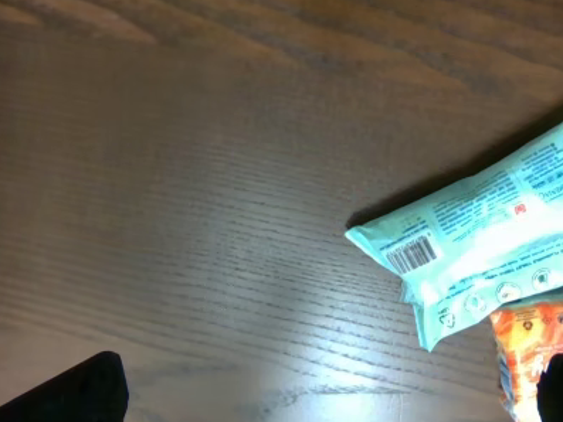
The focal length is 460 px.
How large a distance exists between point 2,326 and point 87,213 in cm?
10.0

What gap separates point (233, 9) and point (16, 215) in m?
0.173

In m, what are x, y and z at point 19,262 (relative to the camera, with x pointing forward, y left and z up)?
(0.291, 0.156, -0.031)

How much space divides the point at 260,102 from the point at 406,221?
9.8cm

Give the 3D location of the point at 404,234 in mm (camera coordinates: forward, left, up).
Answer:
(232, -64, -12)

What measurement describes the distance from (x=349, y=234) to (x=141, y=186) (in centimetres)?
11.9

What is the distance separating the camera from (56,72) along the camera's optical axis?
25.7 cm

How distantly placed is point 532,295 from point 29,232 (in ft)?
0.931

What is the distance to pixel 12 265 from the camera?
29.2cm

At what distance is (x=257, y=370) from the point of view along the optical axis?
288mm

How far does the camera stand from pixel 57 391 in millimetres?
81

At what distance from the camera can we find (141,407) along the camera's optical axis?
1.009ft

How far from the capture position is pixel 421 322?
24.5 cm

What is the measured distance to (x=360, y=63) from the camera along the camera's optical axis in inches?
9.12

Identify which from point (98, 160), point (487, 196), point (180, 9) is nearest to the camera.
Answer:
point (487, 196)

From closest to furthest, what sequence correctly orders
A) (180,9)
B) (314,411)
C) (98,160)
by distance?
(180,9)
(98,160)
(314,411)

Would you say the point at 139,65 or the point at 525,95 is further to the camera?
the point at 139,65

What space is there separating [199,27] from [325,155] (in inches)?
3.58

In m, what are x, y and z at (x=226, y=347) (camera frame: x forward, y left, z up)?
(0.287, 0.033, -0.084)

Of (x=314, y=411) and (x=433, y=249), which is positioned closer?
(x=433, y=249)

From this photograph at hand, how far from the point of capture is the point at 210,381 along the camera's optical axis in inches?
11.61

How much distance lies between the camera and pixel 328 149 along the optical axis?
0.245 meters

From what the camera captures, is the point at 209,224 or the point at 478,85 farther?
the point at 209,224
